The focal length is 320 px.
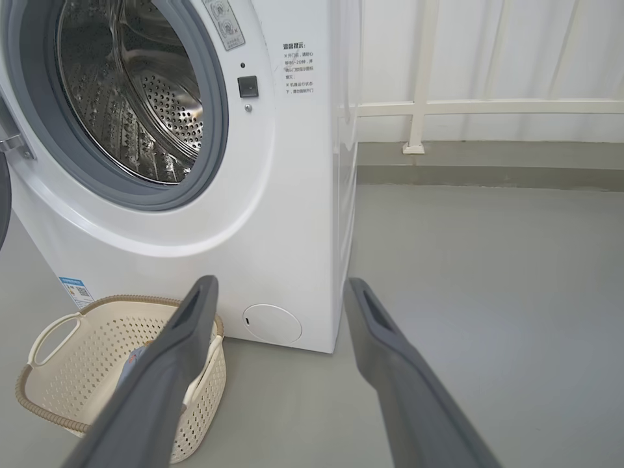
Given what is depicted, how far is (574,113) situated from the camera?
996 millimetres

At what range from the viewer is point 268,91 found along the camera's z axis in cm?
33.9

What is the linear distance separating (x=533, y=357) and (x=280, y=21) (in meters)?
0.613

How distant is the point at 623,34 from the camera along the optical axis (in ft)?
2.995

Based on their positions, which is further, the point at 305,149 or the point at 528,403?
the point at 528,403

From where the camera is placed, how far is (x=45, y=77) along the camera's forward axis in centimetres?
39.7

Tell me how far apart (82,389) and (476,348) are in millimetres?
668

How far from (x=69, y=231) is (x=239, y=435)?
1.417 ft

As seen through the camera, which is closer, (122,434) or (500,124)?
(122,434)

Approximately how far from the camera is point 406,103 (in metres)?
1.055

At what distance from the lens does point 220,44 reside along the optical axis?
324 mm

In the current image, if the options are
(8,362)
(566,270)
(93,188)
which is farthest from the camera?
(566,270)

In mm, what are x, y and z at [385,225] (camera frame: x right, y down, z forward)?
(198, -26, 917)

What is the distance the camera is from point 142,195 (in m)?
0.460

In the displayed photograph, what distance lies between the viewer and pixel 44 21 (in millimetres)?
361

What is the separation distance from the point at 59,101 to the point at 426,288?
73.3 centimetres

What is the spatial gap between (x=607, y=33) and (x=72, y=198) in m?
1.354

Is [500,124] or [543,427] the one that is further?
[500,124]

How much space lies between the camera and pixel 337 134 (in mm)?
365

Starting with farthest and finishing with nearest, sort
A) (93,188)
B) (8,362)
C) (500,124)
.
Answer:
1. (500,124)
2. (8,362)
3. (93,188)

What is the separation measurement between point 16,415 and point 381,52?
126.2 cm

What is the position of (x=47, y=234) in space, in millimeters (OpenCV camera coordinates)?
(-474, 1, 523)

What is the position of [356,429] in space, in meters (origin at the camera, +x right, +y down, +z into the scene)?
(0.063, 0.277, 0.471)
